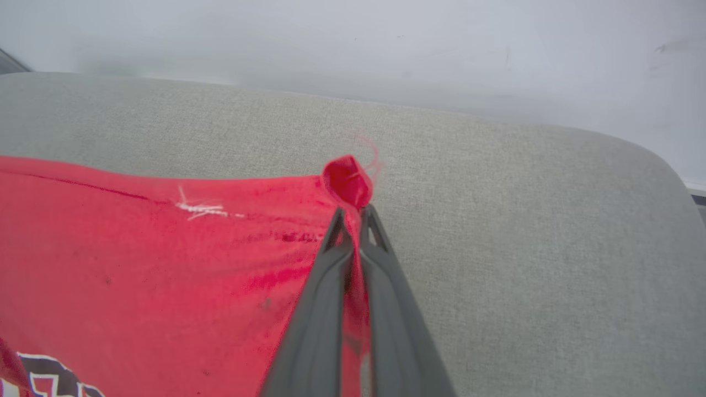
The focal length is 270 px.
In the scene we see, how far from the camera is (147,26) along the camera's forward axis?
48.7cm

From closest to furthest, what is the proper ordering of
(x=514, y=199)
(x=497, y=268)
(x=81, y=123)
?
(x=497, y=268) → (x=514, y=199) → (x=81, y=123)

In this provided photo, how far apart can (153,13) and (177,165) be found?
1.227 ft

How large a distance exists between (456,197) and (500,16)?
281 millimetres

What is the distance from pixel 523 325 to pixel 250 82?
0.596 metres

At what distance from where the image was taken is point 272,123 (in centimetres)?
31.6

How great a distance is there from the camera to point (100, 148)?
308mm

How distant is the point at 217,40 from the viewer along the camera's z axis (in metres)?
0.483

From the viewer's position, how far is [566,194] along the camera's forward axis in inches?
10.18

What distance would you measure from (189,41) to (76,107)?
0.765ft

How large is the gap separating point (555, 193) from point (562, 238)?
0.046 metres

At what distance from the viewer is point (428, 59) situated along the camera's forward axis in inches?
17.05

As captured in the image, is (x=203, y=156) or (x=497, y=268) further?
(x=203, y=156)

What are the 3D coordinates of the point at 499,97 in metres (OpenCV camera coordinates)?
(0.261, -0.171, 0.466)

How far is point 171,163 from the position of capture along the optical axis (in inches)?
11.40

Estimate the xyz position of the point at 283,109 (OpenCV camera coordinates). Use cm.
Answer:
(-8.3, -10.5, 33.0)

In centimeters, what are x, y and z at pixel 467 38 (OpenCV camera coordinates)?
(17.1, -23.0, 39.1)

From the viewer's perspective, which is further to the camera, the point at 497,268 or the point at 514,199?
the point at 514,199

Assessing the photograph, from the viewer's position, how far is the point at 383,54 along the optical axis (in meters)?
0.443

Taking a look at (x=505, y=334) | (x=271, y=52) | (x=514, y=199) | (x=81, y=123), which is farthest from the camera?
(x=271, y=52)

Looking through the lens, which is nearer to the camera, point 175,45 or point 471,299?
point 471,299

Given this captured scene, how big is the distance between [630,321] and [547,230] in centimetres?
9.4

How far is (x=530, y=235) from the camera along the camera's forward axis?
0.240m
